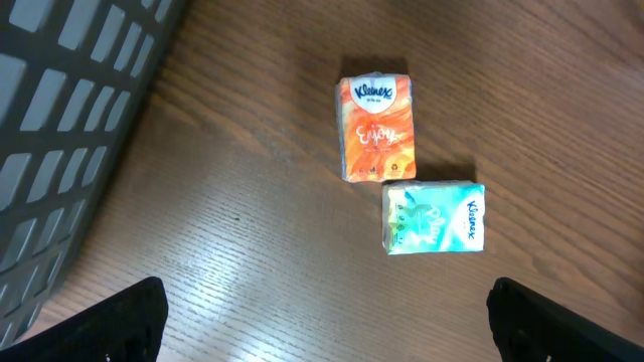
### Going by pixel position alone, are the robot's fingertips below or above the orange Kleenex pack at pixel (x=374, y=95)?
below

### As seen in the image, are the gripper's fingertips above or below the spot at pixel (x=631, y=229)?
below

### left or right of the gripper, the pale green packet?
right

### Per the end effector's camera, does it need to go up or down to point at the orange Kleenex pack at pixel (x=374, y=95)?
up

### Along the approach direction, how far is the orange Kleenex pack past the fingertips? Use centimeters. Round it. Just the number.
16

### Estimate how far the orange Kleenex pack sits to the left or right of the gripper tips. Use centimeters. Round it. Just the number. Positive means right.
+4

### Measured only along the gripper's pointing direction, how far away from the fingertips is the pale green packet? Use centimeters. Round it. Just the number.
13

